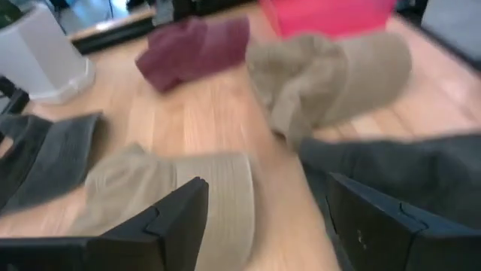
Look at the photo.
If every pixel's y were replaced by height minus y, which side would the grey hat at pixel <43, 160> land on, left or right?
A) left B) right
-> A
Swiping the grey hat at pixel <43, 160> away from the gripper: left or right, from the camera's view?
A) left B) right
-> A
